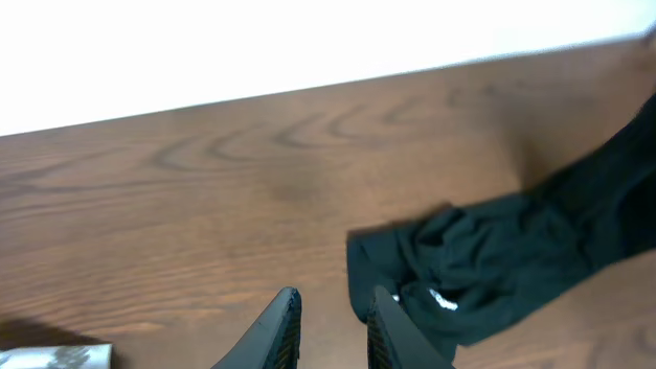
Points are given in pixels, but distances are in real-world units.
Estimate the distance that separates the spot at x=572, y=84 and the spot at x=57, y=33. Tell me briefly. Just about 89.8 centimeters.
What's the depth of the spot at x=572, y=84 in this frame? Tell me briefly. I'd estimate 70.3 centimeters.
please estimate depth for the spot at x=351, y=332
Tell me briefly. 44.7 centimeters or so.
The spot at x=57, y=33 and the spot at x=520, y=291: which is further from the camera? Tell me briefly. The spot at x=520, y=291 sits farther back.
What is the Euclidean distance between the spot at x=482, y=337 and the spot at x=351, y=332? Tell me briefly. It's about 18.0 centimeters.
